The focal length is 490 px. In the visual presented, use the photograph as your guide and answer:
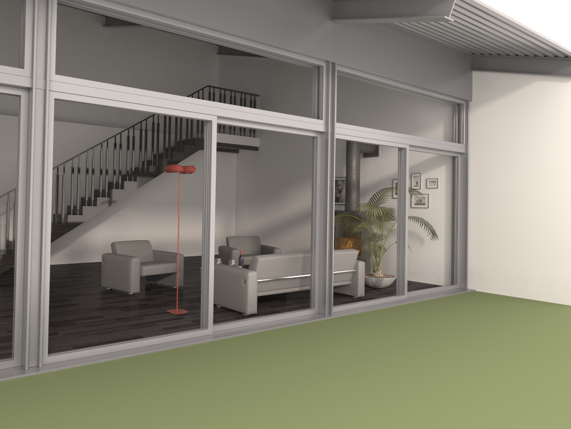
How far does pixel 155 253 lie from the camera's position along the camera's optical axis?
803 centimetres

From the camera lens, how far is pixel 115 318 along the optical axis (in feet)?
18.5

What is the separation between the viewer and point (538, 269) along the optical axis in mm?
7208

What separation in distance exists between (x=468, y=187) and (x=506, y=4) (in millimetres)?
2894

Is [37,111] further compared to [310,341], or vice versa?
[310,341]

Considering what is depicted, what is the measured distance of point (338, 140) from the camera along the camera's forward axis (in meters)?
10.4

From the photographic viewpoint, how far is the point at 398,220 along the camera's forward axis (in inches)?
280

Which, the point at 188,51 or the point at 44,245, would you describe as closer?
the point at 44,245

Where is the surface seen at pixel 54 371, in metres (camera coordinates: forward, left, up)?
(3.86, 1.80, -1.38)

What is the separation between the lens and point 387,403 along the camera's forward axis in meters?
3.35

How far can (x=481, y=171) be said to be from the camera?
7922mm

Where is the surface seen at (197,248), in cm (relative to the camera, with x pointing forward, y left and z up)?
(1250, 224, -135)

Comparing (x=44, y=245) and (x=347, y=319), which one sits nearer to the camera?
(x=44, y=245)

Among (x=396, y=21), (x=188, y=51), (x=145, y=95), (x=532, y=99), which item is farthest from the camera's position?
(x=188, y=51)

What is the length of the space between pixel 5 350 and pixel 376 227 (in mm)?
6724

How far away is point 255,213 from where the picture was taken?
12539 mm

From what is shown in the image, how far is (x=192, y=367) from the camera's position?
4.01m

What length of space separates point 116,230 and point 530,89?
8.72m

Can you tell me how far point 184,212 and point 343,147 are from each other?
14.6 ft

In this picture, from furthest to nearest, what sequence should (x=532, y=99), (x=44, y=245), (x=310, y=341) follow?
(x=532, y=99), (x=310, y=341), (x=44, y=245)

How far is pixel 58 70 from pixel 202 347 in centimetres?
914

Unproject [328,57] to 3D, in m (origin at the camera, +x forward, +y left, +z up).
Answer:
(5.95, -0.51, 1.66)

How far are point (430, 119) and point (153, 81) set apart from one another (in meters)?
7.46
